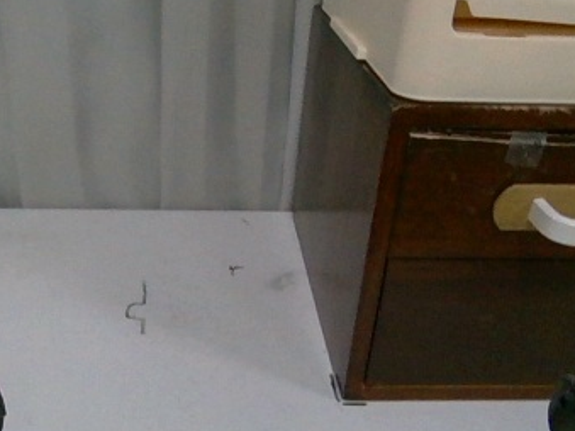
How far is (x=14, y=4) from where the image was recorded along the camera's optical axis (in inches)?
22.29

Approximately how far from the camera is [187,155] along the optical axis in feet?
2.173

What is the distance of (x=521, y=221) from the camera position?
0.413 metres

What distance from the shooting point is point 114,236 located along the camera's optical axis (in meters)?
0.650

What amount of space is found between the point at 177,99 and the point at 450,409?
1.174ft

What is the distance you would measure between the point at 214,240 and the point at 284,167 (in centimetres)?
10.1

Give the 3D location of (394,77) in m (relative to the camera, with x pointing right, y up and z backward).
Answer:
(0.057, 0.076, -0.385)

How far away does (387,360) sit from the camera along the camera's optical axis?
18.06 inches

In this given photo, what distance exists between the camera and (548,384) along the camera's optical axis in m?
0.488

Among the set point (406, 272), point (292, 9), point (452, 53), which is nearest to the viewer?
point (452, 53)

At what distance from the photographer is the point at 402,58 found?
0.375m

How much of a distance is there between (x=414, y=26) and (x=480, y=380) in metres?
0.248

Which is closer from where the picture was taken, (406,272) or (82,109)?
(406,272)

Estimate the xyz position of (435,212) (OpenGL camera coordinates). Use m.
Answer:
(0.084, 0.001, -0.406)

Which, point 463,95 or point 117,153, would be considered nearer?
point 463,95

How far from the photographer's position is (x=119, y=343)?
50.8cm

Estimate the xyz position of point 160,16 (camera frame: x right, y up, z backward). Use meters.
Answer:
(-0.113, 0.176, -0.595)

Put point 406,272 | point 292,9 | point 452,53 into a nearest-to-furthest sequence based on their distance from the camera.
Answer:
point 452,53, point 406,272, point 292,9

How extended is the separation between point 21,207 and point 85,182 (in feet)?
0.258

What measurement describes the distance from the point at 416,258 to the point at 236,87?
287 millimetres

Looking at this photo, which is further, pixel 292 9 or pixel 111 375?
pixel 292 9

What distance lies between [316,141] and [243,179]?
129 mm

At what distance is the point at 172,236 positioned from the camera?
2.165ft
